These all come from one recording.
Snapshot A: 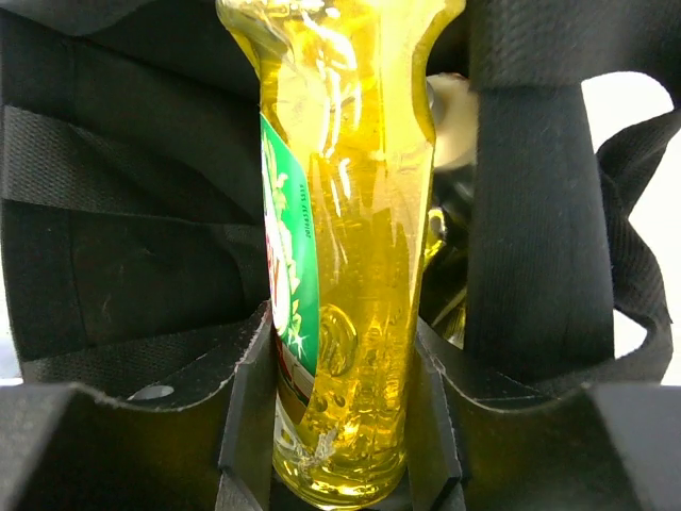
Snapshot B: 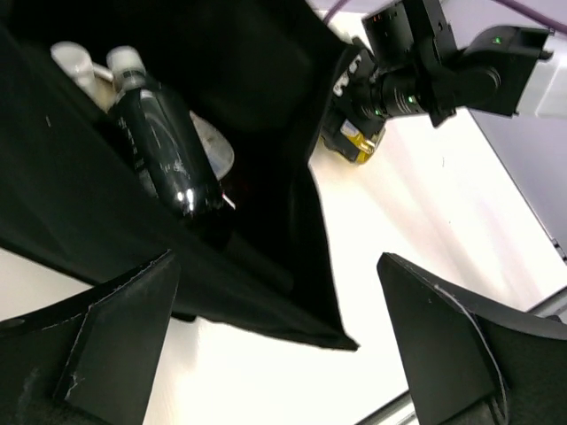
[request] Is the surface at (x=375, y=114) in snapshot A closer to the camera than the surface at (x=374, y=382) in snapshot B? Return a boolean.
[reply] true
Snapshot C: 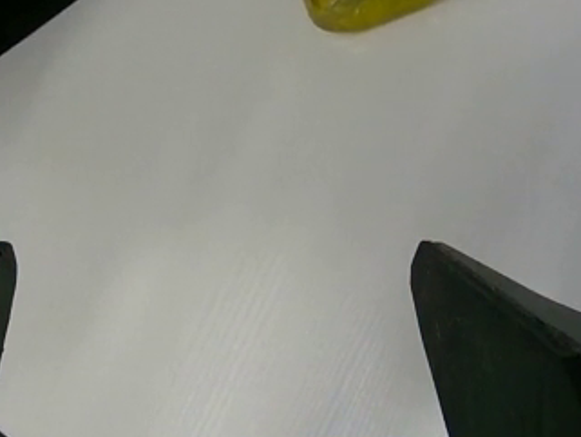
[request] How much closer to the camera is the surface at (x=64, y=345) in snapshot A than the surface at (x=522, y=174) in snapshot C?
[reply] 20.5 cm
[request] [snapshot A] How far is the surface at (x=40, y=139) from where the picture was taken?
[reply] 17.1 cm
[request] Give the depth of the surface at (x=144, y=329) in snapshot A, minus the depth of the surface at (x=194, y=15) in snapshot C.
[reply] -27.1 cm
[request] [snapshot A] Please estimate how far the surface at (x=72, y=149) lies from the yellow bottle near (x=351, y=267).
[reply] 16.1 cm
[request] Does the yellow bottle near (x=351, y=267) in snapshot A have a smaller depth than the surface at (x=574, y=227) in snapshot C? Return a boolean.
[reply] true
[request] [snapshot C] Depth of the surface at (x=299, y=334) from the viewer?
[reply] 40.7 cm
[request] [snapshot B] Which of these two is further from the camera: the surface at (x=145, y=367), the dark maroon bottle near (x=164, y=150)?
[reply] the dark maroon bottle near (x=164, y=150)
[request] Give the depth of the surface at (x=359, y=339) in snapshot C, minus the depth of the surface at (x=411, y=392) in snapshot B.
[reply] 28.0 cm
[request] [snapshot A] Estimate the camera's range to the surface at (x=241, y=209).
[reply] 26.6 cm
